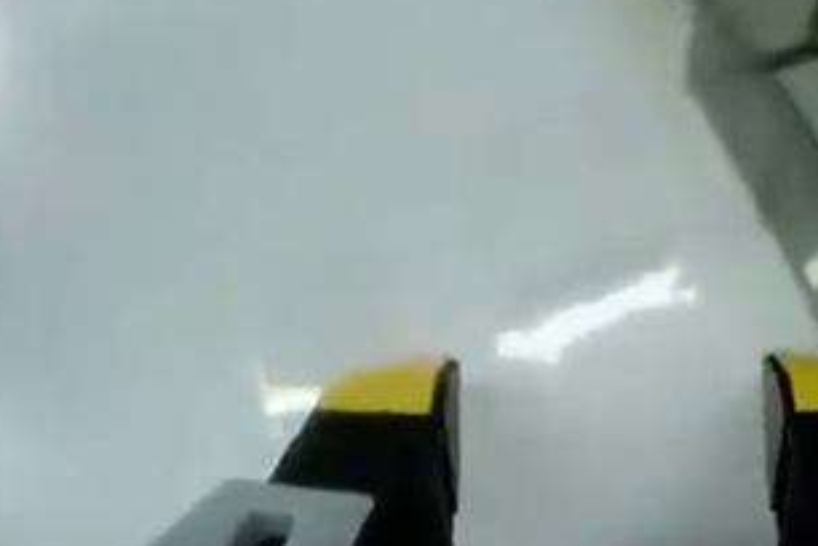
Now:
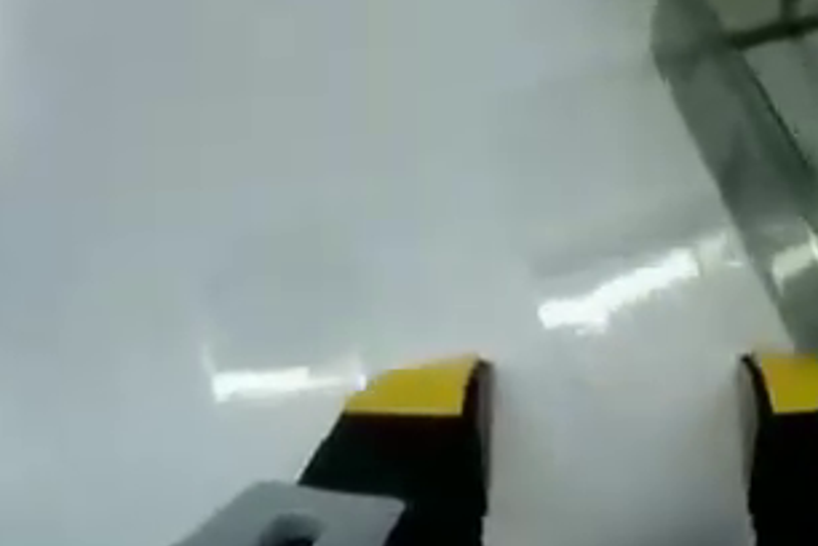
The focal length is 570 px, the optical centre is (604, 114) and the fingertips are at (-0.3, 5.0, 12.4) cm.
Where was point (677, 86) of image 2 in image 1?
[710, 105]
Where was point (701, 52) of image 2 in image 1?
[734, 73]
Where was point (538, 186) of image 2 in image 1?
[574, 202]
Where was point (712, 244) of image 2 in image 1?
[746, 254]
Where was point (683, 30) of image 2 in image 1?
[715, 52]
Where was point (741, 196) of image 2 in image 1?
[777, 208]
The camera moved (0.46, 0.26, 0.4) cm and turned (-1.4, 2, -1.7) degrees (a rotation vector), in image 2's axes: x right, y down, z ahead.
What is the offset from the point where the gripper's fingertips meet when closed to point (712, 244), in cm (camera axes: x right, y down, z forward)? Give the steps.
Same point in image 1: (746, 254)
Lens distortion: too large to triangulate
Estimated depth ≈ 14.6 cm
Right of the camera ≈ 2.9 cm
Down from the camera ≈ 3.4 cm
From the fingertips = (right, down, depth) - fingertips = (2.9, 3.4, 14.6) - (-0.3, 5.0, 12.4) = (3.2, -1.6, 2.2) cm
Would the fingertips close on that exact spot? no
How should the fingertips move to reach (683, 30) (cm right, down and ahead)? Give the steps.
Same point in image 1: (715, 52)
Lens distortion: too large to triangulate
Estimated depth ≈ 14.4 cm
Right of the camera = (x - centre x) · depth / focal length = (683 - 604) · 14.4 / 570 = 2.0 cm
Down from the camera = (y - centre y) · depth / focal length = (30 - 114) · 14.4 / 570 = -2.1 cm
From the fingertips = (right, down, depth) - fingertips = (2.0, -2.1, 14.4) - (-0.3, 5.0, 12.4) = (2.3, -7.1, 2.0) cm
Would the fingertips close on that exact spot? no
